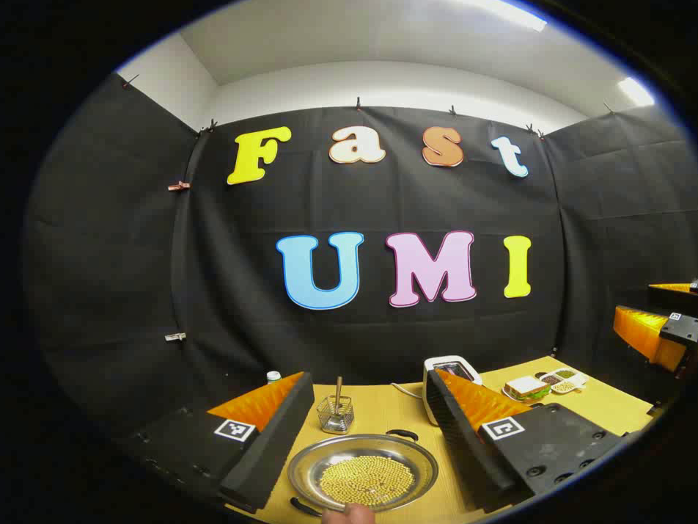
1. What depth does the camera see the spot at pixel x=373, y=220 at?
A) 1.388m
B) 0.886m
B)
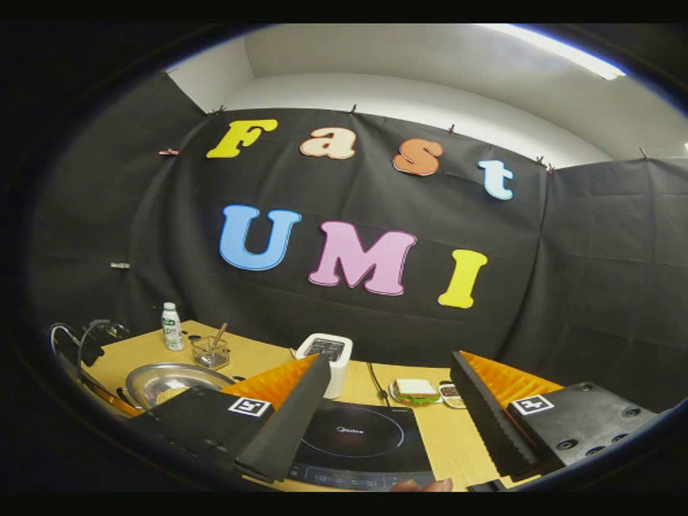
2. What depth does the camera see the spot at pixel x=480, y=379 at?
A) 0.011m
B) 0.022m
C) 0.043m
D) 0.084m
D)
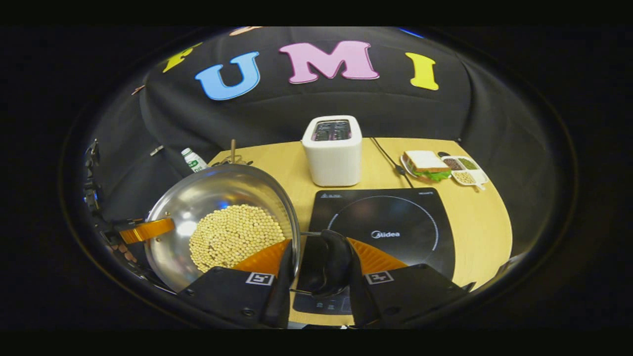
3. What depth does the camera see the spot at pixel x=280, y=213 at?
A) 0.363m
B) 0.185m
B)
